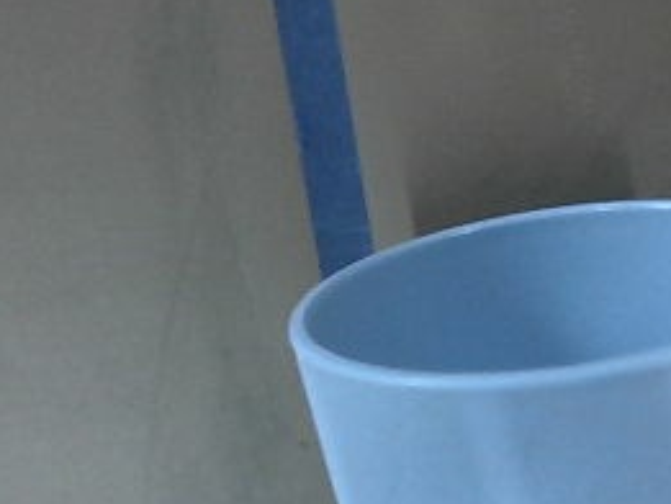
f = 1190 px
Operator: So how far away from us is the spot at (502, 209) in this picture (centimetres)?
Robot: 20.9
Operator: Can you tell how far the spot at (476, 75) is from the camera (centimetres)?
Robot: 20.6
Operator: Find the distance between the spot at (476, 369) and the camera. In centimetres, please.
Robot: 20.6
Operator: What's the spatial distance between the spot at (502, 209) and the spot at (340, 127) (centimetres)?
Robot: 3.1
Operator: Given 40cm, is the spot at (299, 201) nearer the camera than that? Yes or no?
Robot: yes
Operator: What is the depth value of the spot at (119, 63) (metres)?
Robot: 0.213
